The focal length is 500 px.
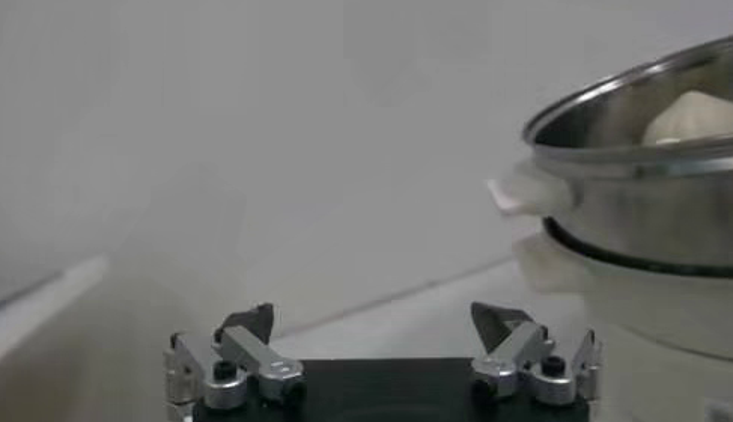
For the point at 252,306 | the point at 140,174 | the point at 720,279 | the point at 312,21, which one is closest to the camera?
the point at 720,279

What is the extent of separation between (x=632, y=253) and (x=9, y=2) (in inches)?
28.41

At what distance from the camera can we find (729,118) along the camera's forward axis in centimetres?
36.9

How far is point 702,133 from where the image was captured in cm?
37.1

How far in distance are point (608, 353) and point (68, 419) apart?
2.503 feet

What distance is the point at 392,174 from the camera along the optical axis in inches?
25.84

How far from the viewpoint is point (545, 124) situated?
1.352 ft

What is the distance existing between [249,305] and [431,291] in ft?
0.841

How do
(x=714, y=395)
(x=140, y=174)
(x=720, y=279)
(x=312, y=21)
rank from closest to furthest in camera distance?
(x=720, y=279) < (x=714, y=395) < (x=312, y=21) < (x=140, y=174)

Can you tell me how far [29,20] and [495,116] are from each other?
1.971 feet

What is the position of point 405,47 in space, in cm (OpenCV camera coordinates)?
(4.8, -20.4, 61.3)

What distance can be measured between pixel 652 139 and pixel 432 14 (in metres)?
0.312

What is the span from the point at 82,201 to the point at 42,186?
55 mm

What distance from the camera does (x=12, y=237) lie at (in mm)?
660

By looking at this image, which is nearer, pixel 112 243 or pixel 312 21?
pixel 312 21

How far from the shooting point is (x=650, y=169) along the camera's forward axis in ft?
0.823

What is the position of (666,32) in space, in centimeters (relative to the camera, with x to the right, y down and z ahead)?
(37.1, -22.1, 61.5)

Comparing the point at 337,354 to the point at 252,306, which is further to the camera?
the point at 252,306

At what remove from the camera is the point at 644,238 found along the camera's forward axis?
10.80 inches

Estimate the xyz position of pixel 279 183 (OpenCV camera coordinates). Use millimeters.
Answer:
(-117, -37, 654)

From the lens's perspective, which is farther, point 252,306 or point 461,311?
point 252,306

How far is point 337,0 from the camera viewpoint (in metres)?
0.596

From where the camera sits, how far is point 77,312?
69.3cm
